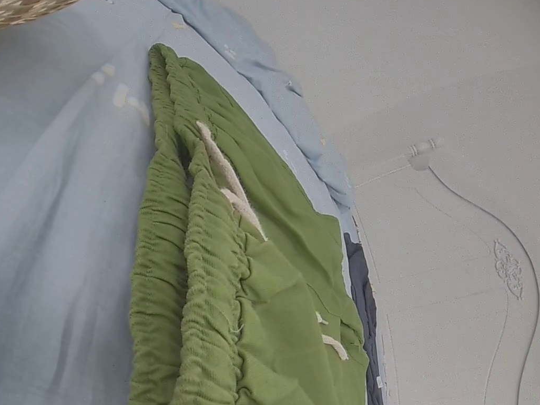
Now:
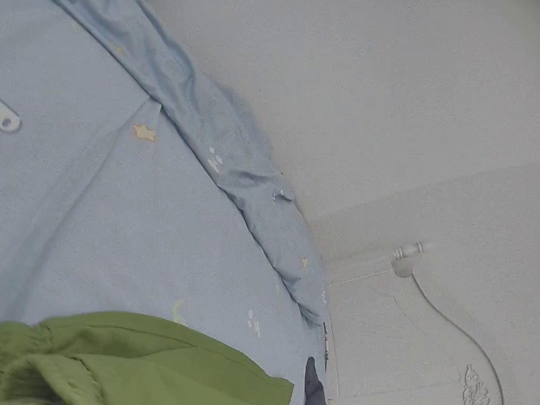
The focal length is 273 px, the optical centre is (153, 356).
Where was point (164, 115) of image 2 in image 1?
[185, 22]
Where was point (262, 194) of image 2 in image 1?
[273, 80]
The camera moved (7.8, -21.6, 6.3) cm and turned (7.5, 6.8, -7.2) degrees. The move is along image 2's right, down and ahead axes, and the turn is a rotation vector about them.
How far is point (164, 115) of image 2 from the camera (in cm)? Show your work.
Match in image 1: (185, 22)
Lens distortion: too large to triangulate
Estimated depth ≈ 32.7 cm
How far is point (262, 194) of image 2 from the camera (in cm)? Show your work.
Match in image 1: (273, 80)
Lens distortion: too large to triangulate
Estimated depth ≈ 46.6 cm
